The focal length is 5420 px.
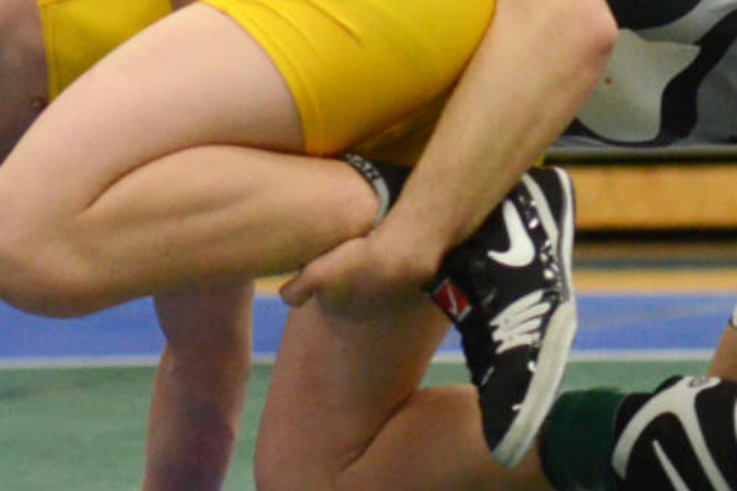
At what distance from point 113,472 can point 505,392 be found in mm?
2894

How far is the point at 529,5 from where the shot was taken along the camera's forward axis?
502 cm

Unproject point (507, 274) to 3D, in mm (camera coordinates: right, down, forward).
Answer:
(129, 27, 5054)

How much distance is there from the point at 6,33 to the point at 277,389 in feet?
2.00

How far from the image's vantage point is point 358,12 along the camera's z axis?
4996 millimetres

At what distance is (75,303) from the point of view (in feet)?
16.4

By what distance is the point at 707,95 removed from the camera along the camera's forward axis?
548 centimetres

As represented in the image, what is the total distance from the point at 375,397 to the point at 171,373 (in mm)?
359

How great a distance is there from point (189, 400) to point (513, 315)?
31.2 inches

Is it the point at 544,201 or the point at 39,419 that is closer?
the point at 544,201

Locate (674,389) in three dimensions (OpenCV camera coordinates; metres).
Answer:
(0.28, 0.13, 4.94)

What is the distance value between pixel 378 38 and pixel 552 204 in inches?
13.1

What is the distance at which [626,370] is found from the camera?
367 inches

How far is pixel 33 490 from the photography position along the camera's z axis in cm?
752

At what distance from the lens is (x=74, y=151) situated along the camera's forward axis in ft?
16.0

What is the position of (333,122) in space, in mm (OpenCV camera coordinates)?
(-33, -116, 5090)

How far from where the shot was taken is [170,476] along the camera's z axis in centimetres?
568

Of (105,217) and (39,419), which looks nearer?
(105,217)

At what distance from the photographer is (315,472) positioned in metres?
5.49

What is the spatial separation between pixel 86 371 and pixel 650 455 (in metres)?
5.21
